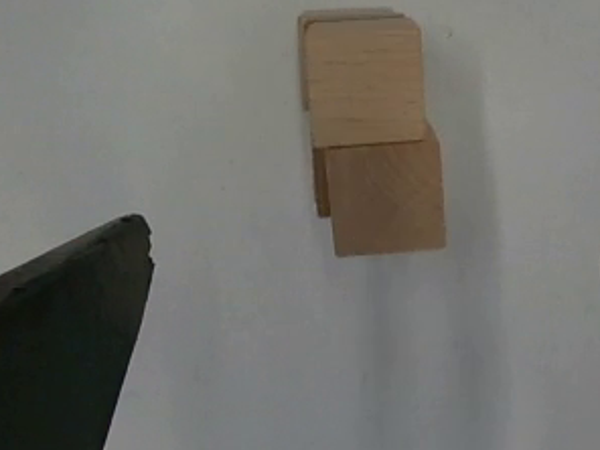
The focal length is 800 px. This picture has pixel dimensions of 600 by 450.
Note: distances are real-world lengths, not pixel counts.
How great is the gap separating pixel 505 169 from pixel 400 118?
3.60 inches

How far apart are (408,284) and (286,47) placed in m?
0.10

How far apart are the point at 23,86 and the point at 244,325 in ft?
0.38

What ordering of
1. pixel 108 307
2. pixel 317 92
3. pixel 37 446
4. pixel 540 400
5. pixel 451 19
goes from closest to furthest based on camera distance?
pixel 37 446
pixel 108 307
pixel 317 92
pixel 451 19
pixel 540 400

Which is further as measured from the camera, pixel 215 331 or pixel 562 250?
pixel 215 331

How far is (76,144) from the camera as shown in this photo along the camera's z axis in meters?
0.29

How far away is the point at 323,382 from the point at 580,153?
0.13m

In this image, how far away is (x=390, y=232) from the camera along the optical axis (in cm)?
21.2

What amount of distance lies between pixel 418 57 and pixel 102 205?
0.14 metres

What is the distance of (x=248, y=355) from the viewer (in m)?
0.31

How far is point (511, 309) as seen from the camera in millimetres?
297

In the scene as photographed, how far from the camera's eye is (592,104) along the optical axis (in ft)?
0.88

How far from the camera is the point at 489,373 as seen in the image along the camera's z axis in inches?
12.07

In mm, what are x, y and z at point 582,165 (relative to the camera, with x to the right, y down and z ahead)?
(102, -21, 277)

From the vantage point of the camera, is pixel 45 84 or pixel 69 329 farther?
pixel 45 84

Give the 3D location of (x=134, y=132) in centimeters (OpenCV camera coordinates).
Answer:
(-5.7, -3.3, 28.6)

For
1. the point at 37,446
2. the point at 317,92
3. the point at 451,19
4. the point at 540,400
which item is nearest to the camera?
the point at 37,446

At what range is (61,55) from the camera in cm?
27.9

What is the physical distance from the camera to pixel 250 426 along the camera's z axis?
32.1cm

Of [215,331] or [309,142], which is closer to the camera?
[309,142]

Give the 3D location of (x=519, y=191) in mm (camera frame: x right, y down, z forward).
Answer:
(79, -12, 282)

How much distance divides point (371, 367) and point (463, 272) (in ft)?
0.17

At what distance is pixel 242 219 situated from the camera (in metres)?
0.29
